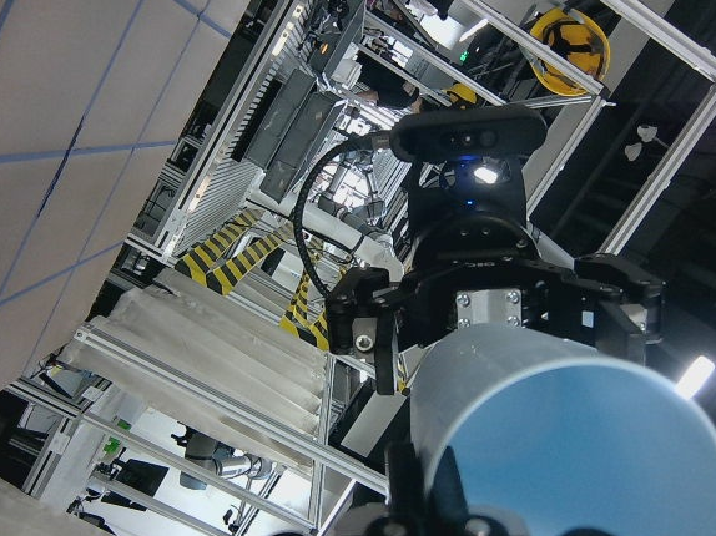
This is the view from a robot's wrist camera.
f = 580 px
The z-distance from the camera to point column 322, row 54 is 2165 millimetres.
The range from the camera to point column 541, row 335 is 173 millimetres.
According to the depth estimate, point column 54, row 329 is 1133 millimetres from the camera.
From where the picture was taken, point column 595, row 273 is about 282 millimetres away.
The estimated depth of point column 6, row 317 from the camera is 868 millimetres.
